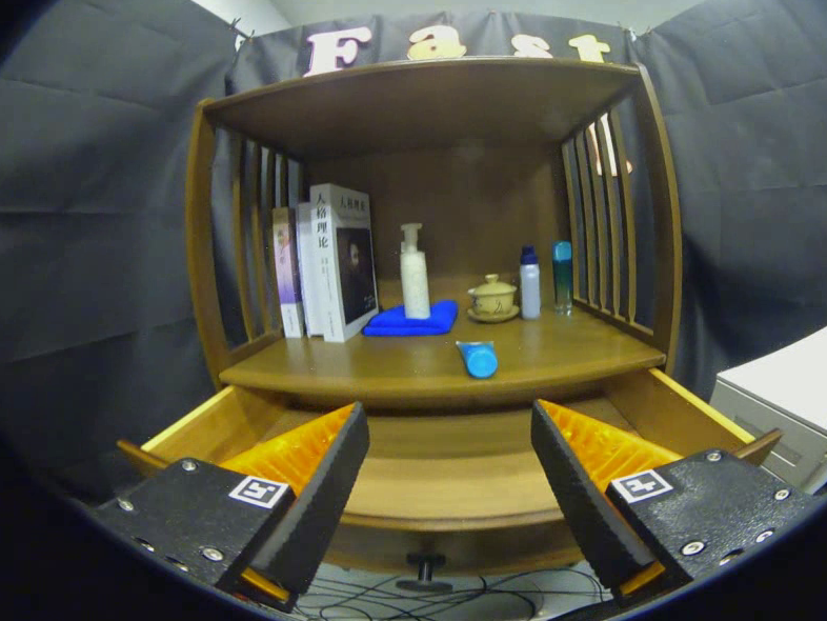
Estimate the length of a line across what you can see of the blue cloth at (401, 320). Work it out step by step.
True size ≈ 14.3 cm
Edges: (369, 324), (456, 316)
Size in pixels = sqrt((456 - 369)^2 + (324 - 316)^2) = 87 px
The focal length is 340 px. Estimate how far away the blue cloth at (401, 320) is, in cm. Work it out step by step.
Depth = focal length * true size / size in pixels = 340 * 14.3 / 87 = 55.9 cm
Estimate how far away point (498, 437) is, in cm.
38.8
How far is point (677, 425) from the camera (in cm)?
24.9
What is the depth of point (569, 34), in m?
0.98
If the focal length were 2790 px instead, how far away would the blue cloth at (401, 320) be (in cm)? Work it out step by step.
Depth = focal length * true size / size in pixels = 2790 * 14.3 / 87 = 458.6 cm
